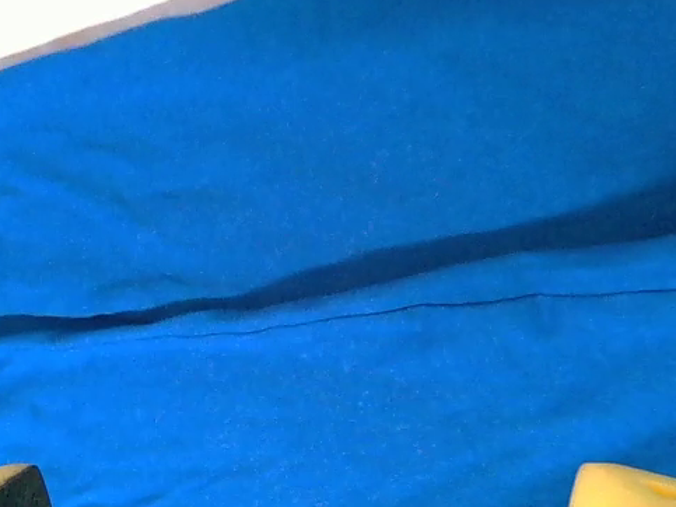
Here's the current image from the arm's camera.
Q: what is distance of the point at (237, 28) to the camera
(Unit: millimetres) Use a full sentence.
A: The camera is separated from the point at (237, 28) by 199 millimetres.
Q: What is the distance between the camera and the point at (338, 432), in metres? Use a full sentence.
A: The point at (338, 432) lies at roughly 0.197 metres from the camera.
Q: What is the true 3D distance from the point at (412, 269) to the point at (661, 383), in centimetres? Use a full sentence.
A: A string stretched from the point at (412, 269) to the point at (661, 383) would measure 7.8 centimetres.
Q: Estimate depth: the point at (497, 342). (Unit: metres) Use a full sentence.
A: In camera coordinates, the point at (497, 342) has a depth of 0.175 metres.
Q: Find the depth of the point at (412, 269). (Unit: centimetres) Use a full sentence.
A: The distance from the camera to the point at (412, 269) is 18.3 centimetres.
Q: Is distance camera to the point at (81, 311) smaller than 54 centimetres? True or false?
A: True.
